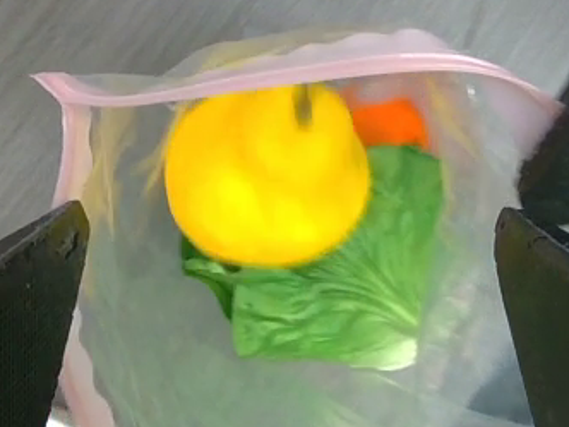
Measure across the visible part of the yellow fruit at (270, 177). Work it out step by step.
Physical size ≈ 7.3 cm
Endpoints: (167, 193), (367, 164)
Apparent size = √((367 − 167)² + (193 − 164)²) = 202 px
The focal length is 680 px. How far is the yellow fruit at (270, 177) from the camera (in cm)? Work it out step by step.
Depth = focal length × physical size ÷ apparent size = 680 × 7.3 ÷ 202 = 24.6 cm
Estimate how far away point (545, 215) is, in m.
0.147
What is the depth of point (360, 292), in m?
0.301
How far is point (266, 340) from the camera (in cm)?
30.3
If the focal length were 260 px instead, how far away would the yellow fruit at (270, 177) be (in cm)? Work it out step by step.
Depth = focal length × physical size ÷ apparent size = 260 × 7.3 ÷ 202 = 9.4 cm
